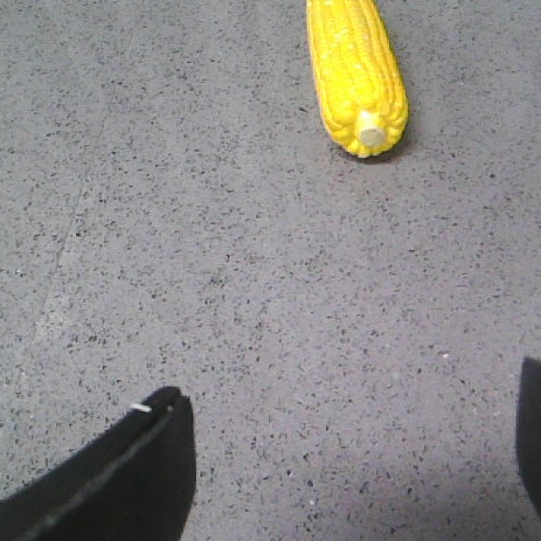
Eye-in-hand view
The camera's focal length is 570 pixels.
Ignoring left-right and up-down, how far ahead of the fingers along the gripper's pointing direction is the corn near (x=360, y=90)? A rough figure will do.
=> approx. 23 cm
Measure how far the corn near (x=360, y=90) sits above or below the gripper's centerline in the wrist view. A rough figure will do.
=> up by 5 cm
